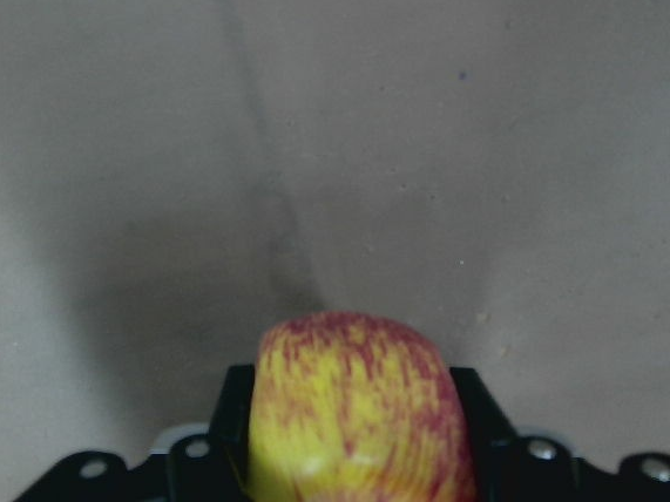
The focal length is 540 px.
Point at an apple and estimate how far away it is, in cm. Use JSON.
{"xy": [358, 416], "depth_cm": 11.3}
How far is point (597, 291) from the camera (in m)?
0.165
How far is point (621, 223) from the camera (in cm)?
16.1
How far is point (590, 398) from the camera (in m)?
0.173
